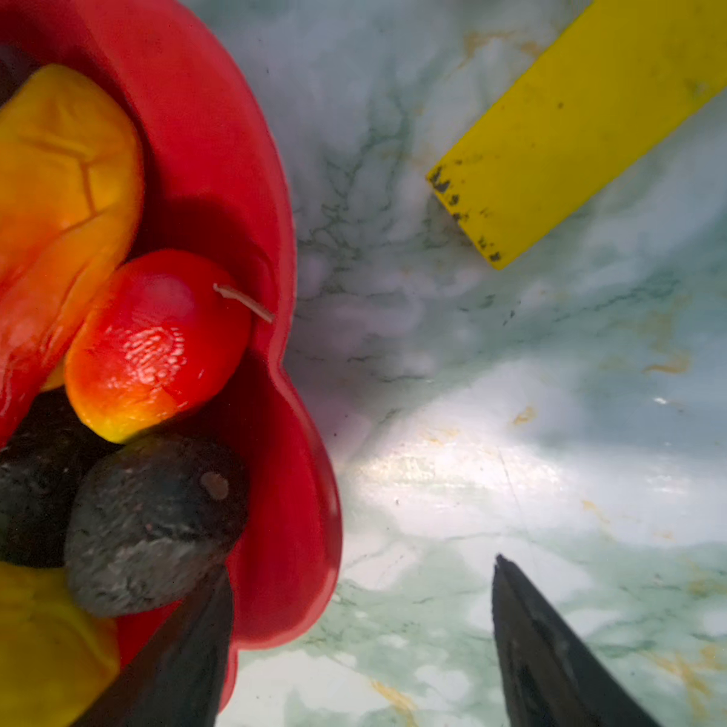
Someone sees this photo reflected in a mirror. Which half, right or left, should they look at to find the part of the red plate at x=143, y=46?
right
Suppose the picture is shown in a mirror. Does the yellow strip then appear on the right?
no
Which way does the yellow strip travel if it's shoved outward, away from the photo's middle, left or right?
right
